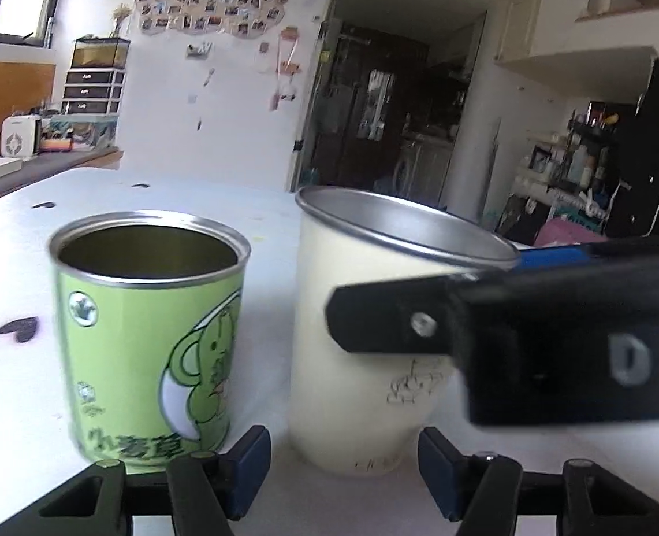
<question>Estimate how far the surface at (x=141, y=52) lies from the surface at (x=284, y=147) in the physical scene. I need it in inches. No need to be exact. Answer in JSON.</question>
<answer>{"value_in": 43}</answer>
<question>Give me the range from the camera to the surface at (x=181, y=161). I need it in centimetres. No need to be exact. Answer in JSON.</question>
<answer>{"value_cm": 246}</answer>
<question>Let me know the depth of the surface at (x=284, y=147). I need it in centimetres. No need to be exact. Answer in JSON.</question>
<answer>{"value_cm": 248}</answer>
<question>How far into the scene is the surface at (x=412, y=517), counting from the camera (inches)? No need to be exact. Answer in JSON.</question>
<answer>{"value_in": 6}</answer>
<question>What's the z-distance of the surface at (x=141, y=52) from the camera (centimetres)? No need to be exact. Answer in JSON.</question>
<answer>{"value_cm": 221}</answer>
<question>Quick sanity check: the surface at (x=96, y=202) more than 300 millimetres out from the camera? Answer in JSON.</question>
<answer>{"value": true}</answer>
